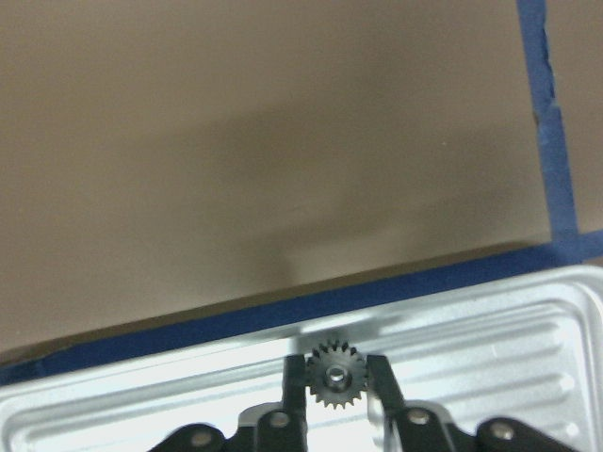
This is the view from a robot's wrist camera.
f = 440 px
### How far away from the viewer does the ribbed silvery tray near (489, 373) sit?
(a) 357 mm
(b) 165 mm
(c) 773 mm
(b) 165 mm

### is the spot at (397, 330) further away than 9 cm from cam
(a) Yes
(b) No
(a) Yes

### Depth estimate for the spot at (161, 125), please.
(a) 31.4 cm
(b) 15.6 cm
(b) 15.6 cm

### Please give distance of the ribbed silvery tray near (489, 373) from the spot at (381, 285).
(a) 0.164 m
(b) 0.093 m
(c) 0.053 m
(c) 0.053 m

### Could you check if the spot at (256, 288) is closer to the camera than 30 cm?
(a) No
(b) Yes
(b) Yes

